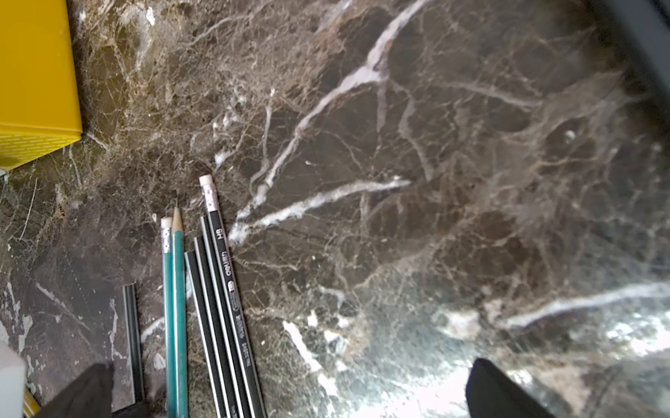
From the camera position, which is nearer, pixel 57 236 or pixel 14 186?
pixel 57 236

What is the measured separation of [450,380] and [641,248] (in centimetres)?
7.8

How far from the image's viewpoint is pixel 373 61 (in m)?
0.152

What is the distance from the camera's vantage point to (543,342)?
14.1 cm

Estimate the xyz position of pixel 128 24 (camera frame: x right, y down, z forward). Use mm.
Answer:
(-137, -114, 207)

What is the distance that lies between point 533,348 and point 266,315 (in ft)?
0.382

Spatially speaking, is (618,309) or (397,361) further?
(397,361)

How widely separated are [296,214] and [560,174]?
0.345 ft

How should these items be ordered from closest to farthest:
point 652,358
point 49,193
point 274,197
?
point 652,358 → point 274,197 → point 49,193

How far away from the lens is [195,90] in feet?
0.627

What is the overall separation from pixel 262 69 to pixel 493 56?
0.336ft

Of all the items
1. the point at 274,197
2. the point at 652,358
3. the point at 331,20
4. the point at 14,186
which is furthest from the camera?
the point at 14,186

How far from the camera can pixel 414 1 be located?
0.471ft

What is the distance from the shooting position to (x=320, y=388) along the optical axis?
0.179 m

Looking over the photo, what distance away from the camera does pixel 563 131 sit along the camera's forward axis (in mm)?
132

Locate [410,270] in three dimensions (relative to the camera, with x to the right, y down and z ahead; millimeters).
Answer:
(30, 24, 156)

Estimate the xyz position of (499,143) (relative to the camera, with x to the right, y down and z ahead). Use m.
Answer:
(0.059, -0.023, 0.139)

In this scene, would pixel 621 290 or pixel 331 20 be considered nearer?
pixel 621 290

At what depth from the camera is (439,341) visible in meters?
0.155

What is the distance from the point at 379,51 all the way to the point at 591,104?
7.5cm

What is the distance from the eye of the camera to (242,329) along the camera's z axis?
7.50 inches

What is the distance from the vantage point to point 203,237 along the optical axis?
7.68 inches

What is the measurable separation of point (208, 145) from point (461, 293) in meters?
0.143
